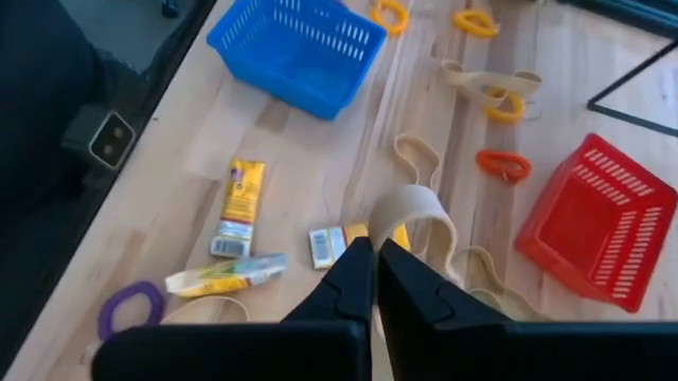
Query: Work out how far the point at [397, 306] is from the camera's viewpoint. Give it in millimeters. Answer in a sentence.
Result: Looking through the camera, the point at [397, 306] is about 77 mm away.
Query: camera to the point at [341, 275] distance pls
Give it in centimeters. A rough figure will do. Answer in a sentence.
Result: The distance from the camera to the point at [341, 275] is 8 cm.
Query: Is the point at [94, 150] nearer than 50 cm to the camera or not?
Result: Yes
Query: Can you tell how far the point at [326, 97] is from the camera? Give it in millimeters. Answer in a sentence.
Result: From where the picture was taken, the point at [326, 97] is about 331 mm away.
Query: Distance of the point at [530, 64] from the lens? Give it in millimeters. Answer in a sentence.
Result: The depth of the point at [530, 64] is 463 mm.
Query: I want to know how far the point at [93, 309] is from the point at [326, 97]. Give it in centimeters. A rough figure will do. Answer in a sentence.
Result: Between the point at [93, 309] and the point at [326, 97], the distance is 28 cm.
